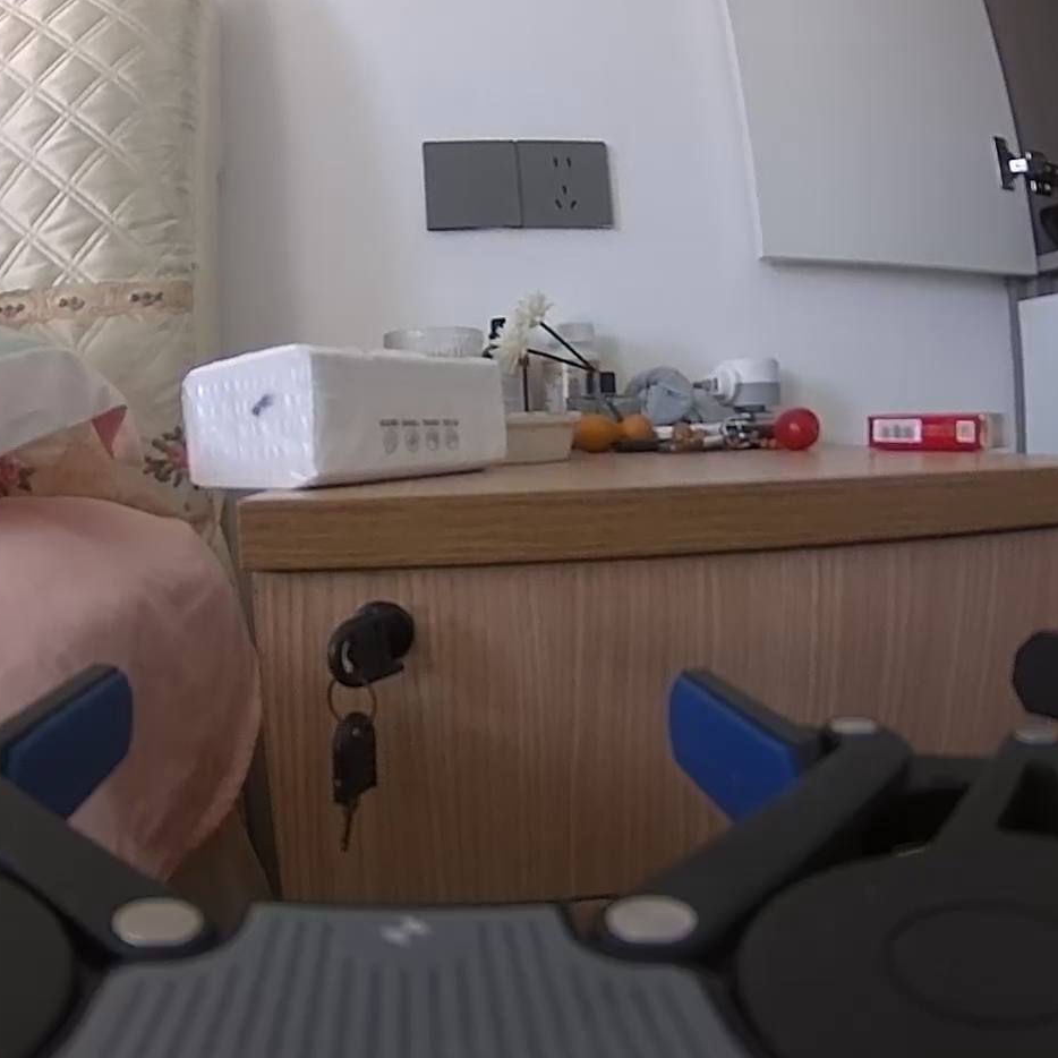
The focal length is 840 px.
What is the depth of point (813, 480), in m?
0.281
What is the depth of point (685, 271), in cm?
72.4
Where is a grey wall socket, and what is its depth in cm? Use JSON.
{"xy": [519, 184], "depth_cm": 71.9}
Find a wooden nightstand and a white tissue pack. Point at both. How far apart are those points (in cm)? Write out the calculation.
Wooden nightstand: at (690, 497), depth ≈ 28.3 cm
White tissue pack: at (338, 424), depth ≈ 33.1 cm
Difference across the image ≈ 13.0 cm
Depth difference = 33.1 - 28.3 = 4.8 cm
Straight-line distance = √(difference across the image² + depth difference²) = √(13.0² + 4.8²) = 13.9 cm
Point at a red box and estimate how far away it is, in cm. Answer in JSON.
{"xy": [932, 429], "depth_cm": 43.1}
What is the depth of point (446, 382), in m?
0.387
